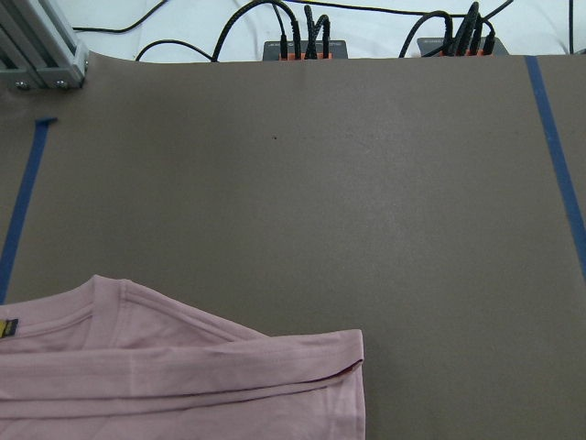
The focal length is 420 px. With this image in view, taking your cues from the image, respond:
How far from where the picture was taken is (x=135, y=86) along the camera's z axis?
35.4cm

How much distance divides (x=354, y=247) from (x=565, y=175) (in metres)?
0.17

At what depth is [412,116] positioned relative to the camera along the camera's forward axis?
1.110 feet

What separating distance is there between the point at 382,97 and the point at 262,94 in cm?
9.8

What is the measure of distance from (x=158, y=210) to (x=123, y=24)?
346 mm

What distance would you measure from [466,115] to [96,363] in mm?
323

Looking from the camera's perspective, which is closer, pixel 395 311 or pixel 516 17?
pixel 395 311

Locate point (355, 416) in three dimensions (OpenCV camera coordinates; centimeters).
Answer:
(3.7, 11.8, 25.2)

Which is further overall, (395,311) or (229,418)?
(395,311)

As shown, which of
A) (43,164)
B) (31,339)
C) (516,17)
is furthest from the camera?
(516,17)

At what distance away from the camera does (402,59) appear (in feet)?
1.19

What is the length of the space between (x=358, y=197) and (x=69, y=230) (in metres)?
0.21

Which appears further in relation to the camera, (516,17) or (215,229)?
(516,17)

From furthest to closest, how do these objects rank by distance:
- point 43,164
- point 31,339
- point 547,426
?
1. point 43,164
2. point 31,339
3. point 547,426

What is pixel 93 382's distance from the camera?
262 mm

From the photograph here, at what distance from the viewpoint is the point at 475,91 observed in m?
0.35

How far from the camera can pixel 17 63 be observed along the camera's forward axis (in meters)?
0.32

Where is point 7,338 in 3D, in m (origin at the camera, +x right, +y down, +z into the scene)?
(-0.185, 0.078, 0.273)

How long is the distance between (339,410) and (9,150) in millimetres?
311

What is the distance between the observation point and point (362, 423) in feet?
0.82

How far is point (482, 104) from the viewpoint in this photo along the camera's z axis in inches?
13.45

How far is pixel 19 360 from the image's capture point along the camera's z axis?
267mm

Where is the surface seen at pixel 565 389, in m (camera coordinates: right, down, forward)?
(0.165, 0.104, 0.256)
